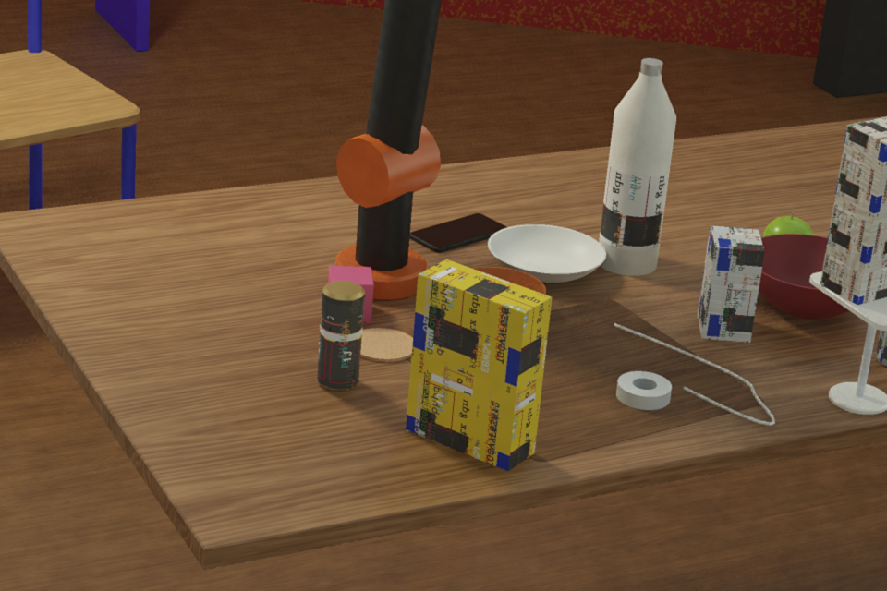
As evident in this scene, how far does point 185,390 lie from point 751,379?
745 millimetres

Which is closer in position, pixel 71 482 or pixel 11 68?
pixel 71 482

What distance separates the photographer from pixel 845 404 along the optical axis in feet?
9.070

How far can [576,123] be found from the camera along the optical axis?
563.8 centimetres

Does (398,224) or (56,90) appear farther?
(56,90)

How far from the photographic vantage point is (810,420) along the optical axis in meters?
2.735

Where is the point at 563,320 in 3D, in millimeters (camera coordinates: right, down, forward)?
(164, 35, 2940)

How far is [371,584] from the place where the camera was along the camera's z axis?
3576 mm

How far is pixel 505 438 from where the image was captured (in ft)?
8.328

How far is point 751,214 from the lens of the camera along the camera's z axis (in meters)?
3.340

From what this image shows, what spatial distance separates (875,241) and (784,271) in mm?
438

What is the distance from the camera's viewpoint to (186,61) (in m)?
5.834

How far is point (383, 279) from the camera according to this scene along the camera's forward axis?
2939 millimetres

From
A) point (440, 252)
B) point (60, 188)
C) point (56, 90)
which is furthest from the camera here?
point (60, 188)

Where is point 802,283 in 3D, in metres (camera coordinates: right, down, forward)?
(0.519, -0.017, 3.094)

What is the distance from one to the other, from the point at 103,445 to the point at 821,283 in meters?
1.649

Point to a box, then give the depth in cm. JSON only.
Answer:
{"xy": [478, 364], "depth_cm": 252.7}

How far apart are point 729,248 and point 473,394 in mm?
506
